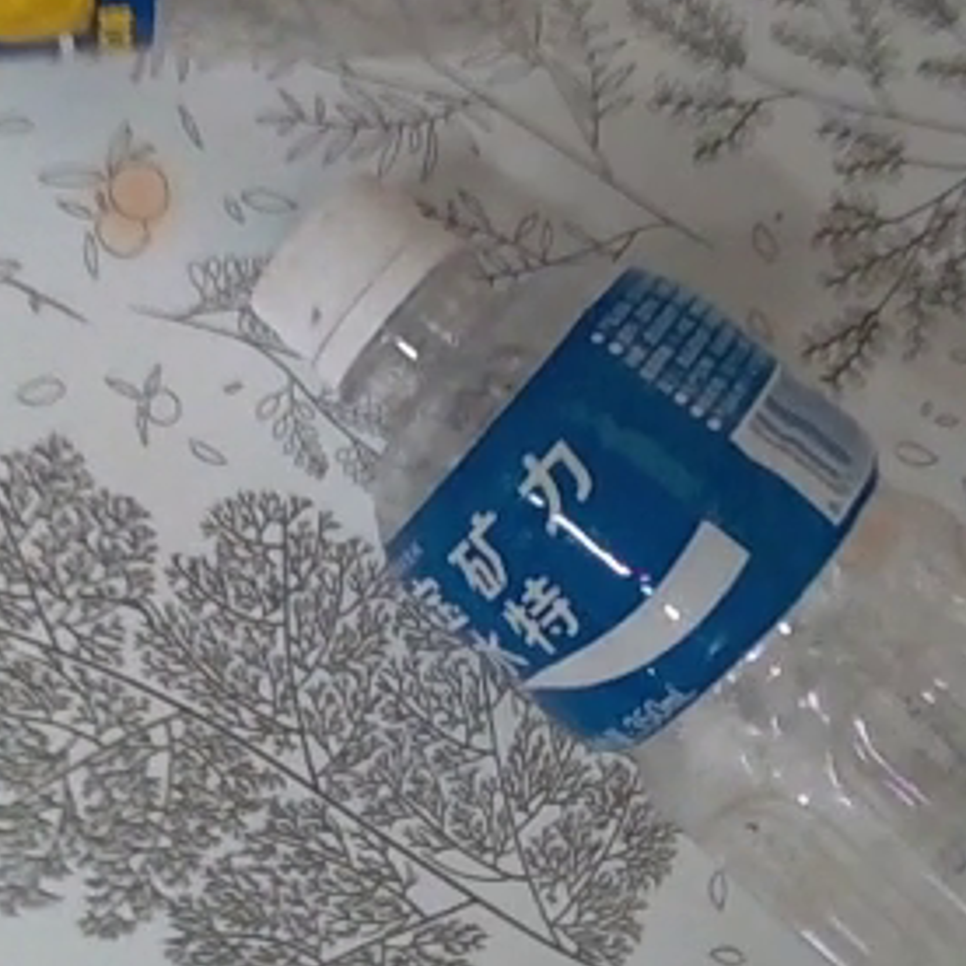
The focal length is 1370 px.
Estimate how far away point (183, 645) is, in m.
0.231
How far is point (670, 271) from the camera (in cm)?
25.1
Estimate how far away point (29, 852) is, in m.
0.225
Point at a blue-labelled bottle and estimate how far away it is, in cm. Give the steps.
Pixel: (656, 526)
Endpoints: (597, 748), (866, 439)
Apparent size = sqrt((866 - 597)^2 + (748 - 439)^2) = 410 px
Physical size: about 5.9 cm
Depth = focal length * physical size / apparent size = 1370 * 5.9 / 410 = 19.7 cm
